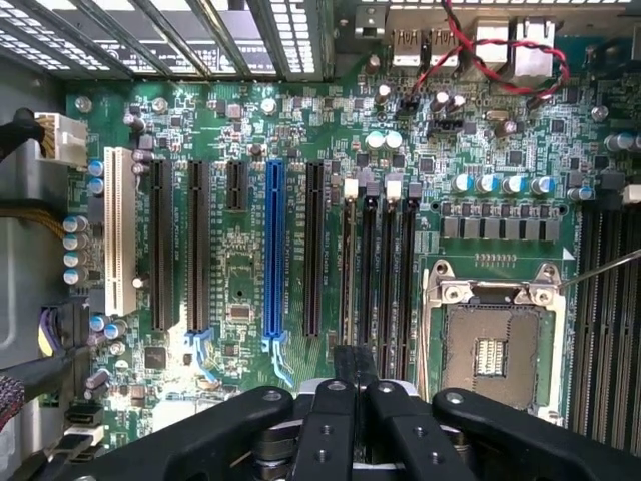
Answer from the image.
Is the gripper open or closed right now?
The gripper looks closed, with its fingertips together.
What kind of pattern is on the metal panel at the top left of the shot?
It has a grid of small cutout holes with light showing through.
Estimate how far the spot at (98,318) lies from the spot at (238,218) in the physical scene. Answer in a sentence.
I get 91 mm.
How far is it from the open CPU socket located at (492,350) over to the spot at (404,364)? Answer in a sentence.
It comes to 47 mm.
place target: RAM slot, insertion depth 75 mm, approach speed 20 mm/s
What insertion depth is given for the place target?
The insertion depth is 75 mm.
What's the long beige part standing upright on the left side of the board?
An expansion slot
